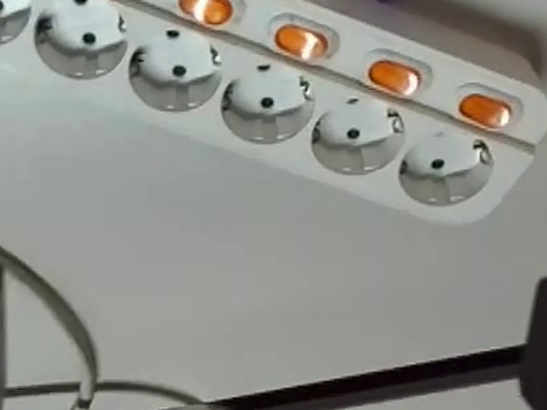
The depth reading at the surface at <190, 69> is 17 inches.
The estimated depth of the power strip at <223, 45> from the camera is 16 inches.
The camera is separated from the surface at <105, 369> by 23 inches.
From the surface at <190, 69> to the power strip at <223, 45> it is 1 inch.
